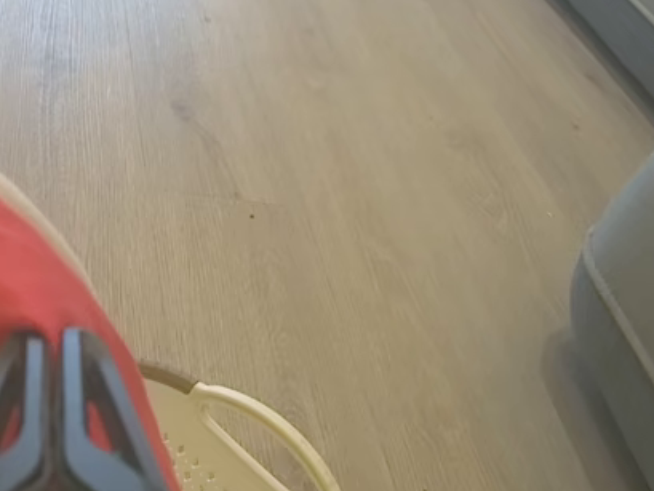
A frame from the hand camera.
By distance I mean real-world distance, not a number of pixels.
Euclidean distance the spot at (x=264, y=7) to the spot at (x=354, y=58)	164 mm
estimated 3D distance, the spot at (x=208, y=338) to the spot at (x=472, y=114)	636 mm
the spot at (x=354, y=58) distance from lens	1218 mm
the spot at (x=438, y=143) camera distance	1129 mm
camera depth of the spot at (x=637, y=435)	757 mm
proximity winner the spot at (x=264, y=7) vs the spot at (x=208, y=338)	the spot at (x=208, y=338)
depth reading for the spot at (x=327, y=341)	783 mm
